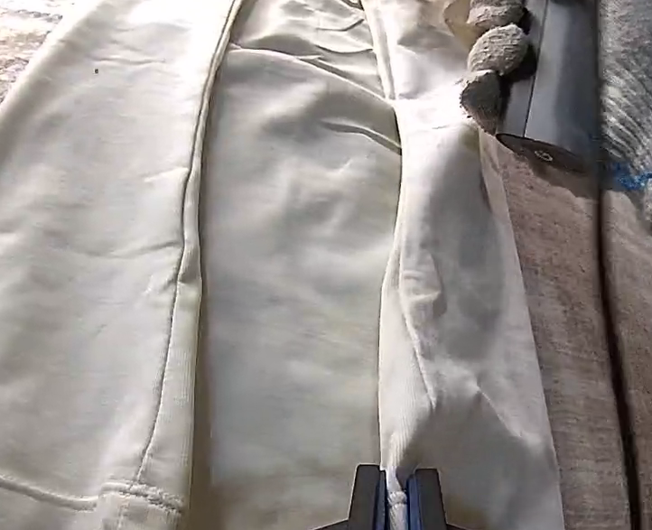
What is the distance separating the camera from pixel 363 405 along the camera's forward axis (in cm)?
16.2

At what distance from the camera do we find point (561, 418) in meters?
0.196

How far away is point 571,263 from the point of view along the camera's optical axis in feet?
0.871

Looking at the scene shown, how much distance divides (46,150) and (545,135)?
0.533 ft

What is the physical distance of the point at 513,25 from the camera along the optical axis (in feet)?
0.602

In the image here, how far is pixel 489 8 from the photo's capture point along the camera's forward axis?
0.192 meters

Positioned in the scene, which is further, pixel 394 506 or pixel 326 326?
pixel 326 326

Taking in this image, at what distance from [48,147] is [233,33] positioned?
0.393 ft

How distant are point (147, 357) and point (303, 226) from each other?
8.1 centimetres

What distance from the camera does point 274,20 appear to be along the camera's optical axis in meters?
0.275

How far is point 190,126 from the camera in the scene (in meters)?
0.196

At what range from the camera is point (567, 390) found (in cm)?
20.7

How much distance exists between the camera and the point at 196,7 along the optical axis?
0.247 metres

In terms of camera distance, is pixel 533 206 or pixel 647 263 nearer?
pixel 533 206

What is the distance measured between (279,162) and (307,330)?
2.85 inches

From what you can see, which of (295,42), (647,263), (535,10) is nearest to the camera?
(535,10)

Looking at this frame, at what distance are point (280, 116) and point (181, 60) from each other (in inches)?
1.94

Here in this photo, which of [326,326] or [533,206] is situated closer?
[326,326]

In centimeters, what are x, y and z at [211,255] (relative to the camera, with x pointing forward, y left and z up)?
(17.1, 3.6, 0.4)

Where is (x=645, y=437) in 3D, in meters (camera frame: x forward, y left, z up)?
(0.212, -0.144, -0.075)

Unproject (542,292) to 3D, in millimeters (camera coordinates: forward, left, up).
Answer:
(238, -97, -11)

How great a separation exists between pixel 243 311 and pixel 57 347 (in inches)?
2.21

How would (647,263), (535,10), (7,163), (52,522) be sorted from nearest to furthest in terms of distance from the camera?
1. (52,522)
2. (7,163)
3. (535,10)
4. (647,263)
